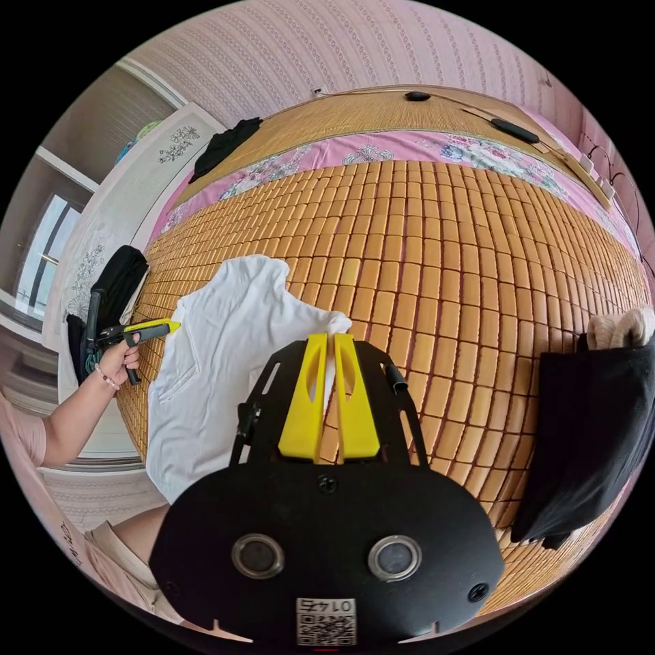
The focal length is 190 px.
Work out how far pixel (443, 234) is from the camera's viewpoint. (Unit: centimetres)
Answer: 20.9 cm
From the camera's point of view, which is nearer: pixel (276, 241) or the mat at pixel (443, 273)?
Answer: the mat at pixel (443, 273)
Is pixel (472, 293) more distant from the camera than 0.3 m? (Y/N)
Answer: N
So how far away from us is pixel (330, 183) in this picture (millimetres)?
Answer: 307 mm
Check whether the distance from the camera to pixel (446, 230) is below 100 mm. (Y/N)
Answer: N
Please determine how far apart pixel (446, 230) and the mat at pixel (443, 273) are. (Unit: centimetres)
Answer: 7.0 cm
